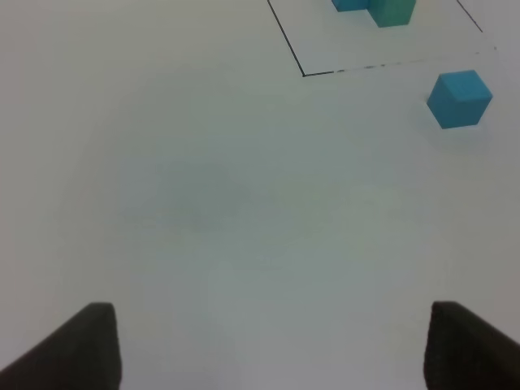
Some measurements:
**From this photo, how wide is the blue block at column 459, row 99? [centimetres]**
6 cm

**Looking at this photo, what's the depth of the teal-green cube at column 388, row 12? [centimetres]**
58 cm

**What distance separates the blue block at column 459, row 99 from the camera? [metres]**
0.46 m

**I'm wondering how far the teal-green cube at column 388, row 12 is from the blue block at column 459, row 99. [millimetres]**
177 mm

